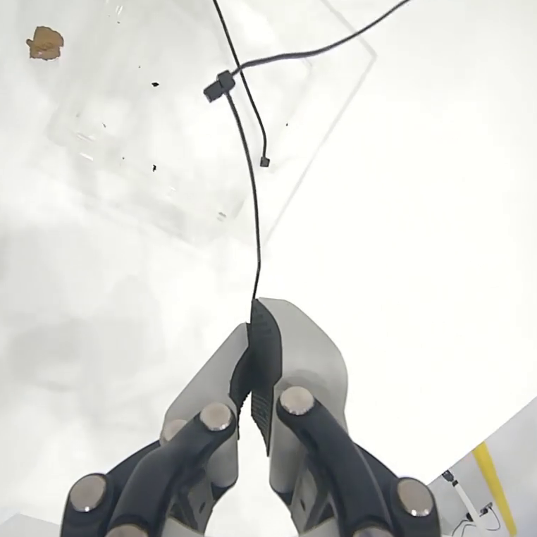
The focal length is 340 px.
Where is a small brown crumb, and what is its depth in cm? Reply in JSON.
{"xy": [47, 41], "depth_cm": 13.7}
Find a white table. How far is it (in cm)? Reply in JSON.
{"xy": [456, 214], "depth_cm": 25.8}
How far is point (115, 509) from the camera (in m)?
0.06
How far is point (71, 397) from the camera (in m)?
0.21
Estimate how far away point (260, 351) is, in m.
0.10
